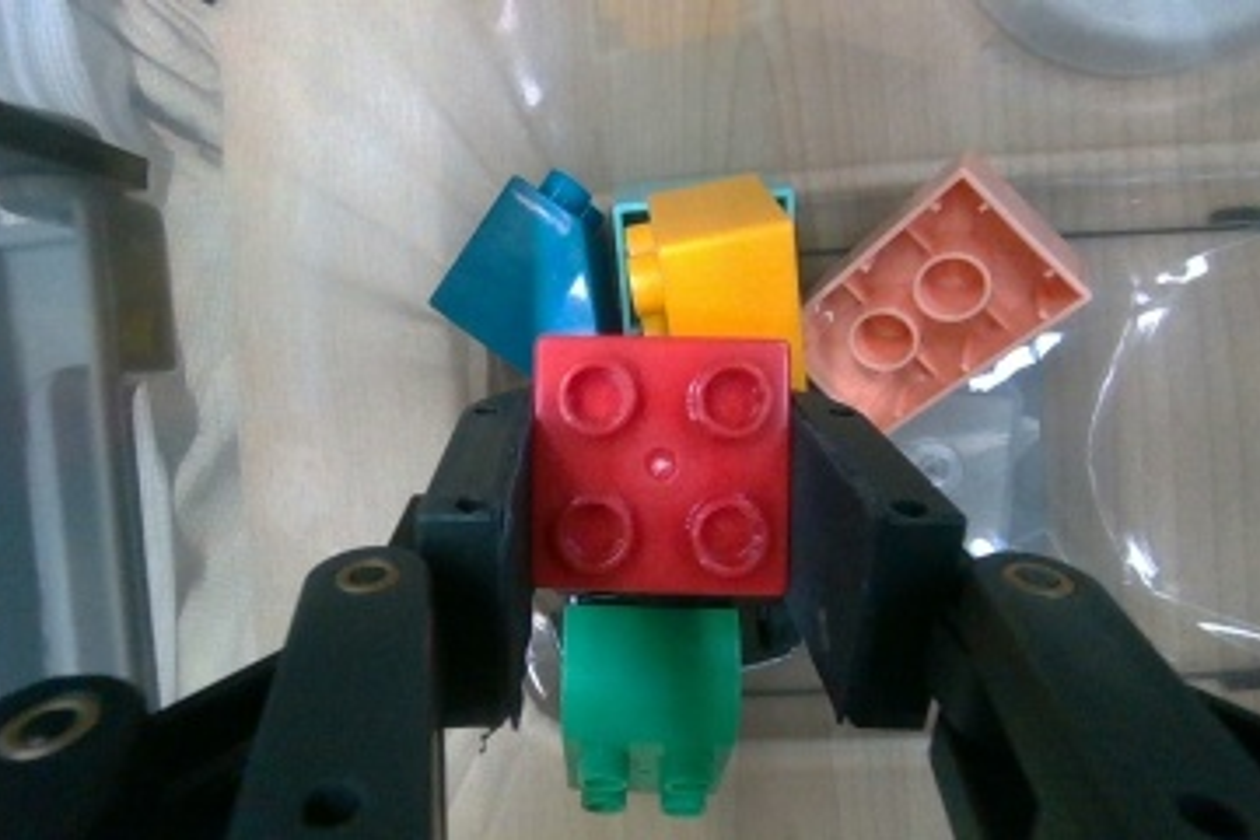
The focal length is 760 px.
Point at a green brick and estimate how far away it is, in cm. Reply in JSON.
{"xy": [649, 712], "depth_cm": 13.2}
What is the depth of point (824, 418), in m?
0.092
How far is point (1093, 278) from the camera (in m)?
0.164
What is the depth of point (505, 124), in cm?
17.3
